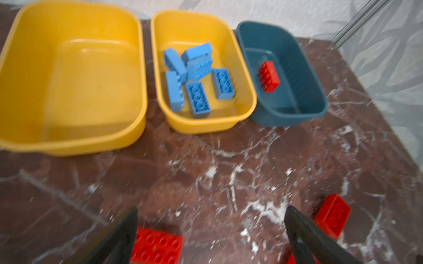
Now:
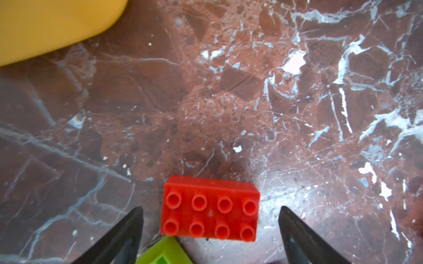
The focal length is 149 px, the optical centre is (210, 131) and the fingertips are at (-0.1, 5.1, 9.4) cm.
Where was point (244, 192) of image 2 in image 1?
[175, 236]
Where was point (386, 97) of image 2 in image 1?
[252, 194]
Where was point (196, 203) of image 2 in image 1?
[148, 240]
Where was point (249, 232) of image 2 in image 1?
[172, 261]
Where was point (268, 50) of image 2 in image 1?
[200, 164]
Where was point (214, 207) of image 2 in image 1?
[156, 244]
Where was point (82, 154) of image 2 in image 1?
[89, 207]
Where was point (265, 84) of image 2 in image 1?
[196, 180]
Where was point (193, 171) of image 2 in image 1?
[150, 225]
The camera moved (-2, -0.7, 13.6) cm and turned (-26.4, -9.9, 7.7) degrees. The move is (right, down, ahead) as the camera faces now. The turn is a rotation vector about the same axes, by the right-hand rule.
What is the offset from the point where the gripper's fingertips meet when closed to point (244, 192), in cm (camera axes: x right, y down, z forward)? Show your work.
In image 1: (175, 236)
Lens distortion: small, but non-square pixels can throw off triangulation
Depth by eye ≈ 9.8 cm
Right of the camera ≈ 2.3 cm
Down from the camera ≈ 3.8 cm
Offset = (right, down, depth) − fingertips = (2.3, 3.8, 9.8) − (-0.1, 5.1, 9.4) = (2.4, -1.3, 0.4) cm
Between the fingers? maybe
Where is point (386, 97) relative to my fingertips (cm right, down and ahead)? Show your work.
In image 1: (252, 194)
Lens distortion: small
Without the rotation = (252, 194) rotated by (26.4, 9.9, -7.7) degrees = (281, 116)
Shift in x = 281 − 386 = -105 px
Pixels from centre = 281 − 210 = 71 px
Depth = (focal length × move right − pixels from centre × move ahead) / shift = (149 × (-2) − 71 × 13.6) / (-105) = (-298 − 965.6) / (-105) = -1263.6 / (-105) = 12.0 cm
Right of the camera = (x − centre x) × depth / focal length = (386 − 210) × 12.0 / 149 = 14.2 cm
Down from the camera = (y − centre y) × depth / focal length = (97 − 131) × 12.0 / 149 = -2.7 cm
Offset = (right, down, depth) − fingertips = (14.2, -2.7, 12.0) − (-0.1, 5.1, 9.4) = (14.3, -7.8, 2.6) cm
Between the fingers? no
